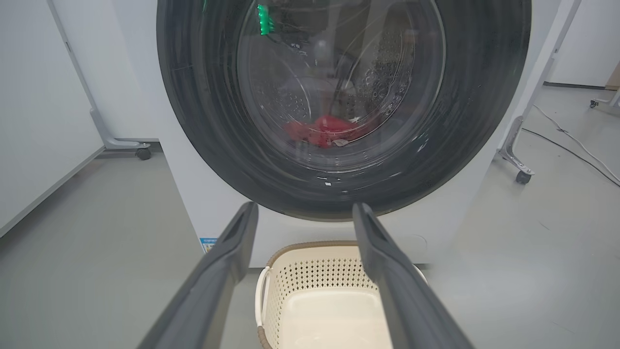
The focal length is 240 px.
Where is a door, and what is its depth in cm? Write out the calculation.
Position in the image: (203, 121)
Edge pixels: (174, 110), (505, 110)
Size in pixels = 505 - 174 = 331 px
True size ≈ 45.6 cm
Depth = focal length · true size / size in pixels = 240 · 45.6 / 331 = 33.1 cm
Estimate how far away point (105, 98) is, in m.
0.877
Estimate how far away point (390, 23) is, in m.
0.331
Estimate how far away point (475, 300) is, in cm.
56.6
